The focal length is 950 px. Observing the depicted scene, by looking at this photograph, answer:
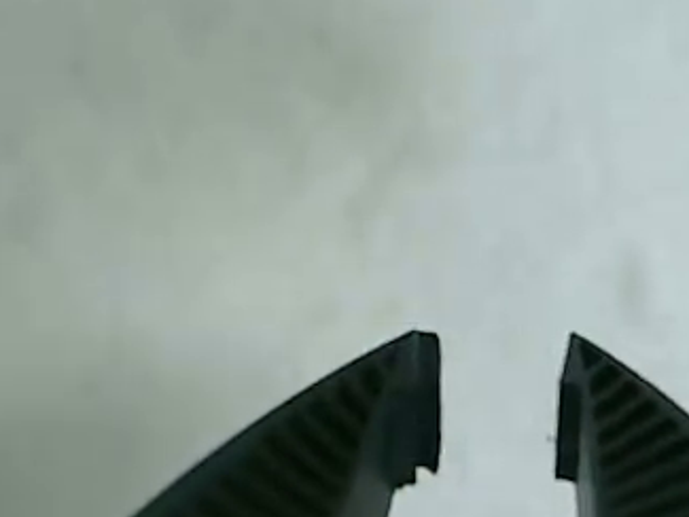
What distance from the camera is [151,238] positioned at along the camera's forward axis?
196 mm

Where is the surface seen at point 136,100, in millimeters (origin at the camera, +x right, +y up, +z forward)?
(-40, 31, 194)

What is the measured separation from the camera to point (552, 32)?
181 mm

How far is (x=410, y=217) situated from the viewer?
0.617 feet

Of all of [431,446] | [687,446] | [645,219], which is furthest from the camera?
[645,219]

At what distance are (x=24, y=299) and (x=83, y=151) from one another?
32 millimetres

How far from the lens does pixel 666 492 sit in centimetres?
9.7

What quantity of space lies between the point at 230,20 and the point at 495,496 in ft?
0.352

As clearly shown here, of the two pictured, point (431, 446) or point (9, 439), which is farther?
point (9, 439)

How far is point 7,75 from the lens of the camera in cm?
19.7

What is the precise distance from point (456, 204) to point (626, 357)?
45mm

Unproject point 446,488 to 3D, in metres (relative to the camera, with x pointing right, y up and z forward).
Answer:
(0.020, -0.046, 0.191)

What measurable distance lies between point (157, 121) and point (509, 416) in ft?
0.296

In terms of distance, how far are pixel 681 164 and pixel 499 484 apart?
2.87 inches

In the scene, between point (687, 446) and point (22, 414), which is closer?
point (687, 446)

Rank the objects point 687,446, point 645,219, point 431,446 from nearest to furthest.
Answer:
point 687,446
point 431,446
point 645,219

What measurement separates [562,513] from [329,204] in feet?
0.252

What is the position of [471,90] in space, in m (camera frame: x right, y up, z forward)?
(0.025, 0.033, 0.184)

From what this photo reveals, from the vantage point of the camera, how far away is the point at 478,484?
19.0 centimetres

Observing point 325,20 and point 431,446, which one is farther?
point 325,20

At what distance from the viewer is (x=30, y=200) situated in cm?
19.8

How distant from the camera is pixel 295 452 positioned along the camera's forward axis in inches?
4.27

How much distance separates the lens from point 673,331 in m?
0.181
